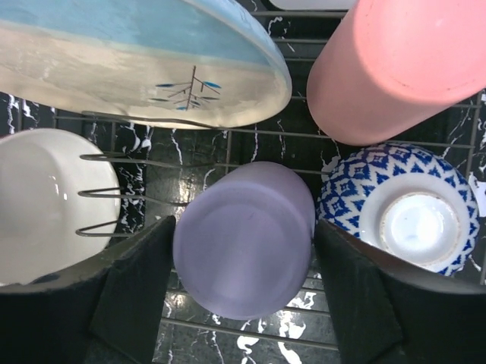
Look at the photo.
To drop the large light-blue-and-cream round plate at (x=137, y=53) out of the shot soonest, which way should the camera pan, right or left? right
Moving the small blue-and-white patterned bowl at (x=342, y=190) away from the photo's centre by pulling: which side is the puller on, right or left? right
Hit the large light-blue-and-cream round plate at (x=137, y=53) from its left side, as seen in the image: would it move toward the picture's middle? yes
Between the small blue-and-white patterned bowl at (x=342, y=190) and the image centre, which has the larger pixel x-coordinate, the object or the centre? the object
